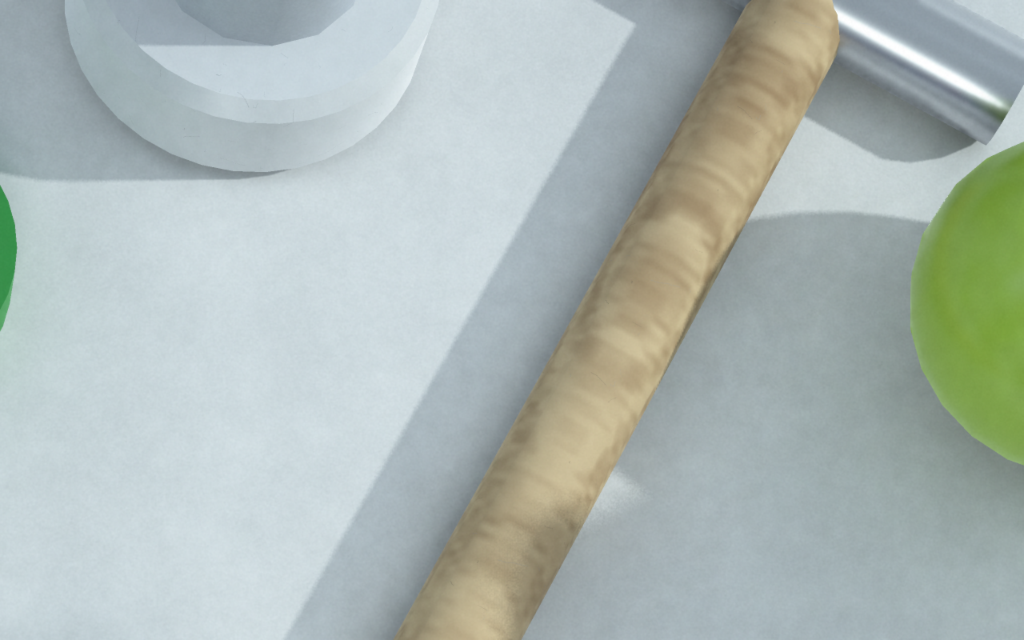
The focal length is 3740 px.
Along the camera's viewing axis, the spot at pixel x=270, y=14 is 84.1 centimetres out.
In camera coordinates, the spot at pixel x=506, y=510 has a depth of 83.4 centimetres.
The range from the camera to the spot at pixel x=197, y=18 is 85.3 centimetres.
